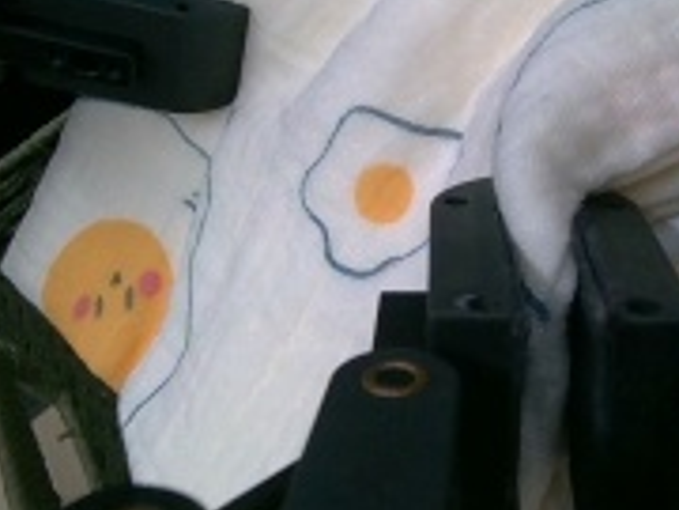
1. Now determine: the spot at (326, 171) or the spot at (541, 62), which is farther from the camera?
the spot at (326, 171)
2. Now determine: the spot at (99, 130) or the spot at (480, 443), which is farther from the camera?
the spot at (99, 130)
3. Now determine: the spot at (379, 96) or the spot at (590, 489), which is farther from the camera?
the spot at (379, 96)
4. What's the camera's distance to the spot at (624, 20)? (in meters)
0.09 meters
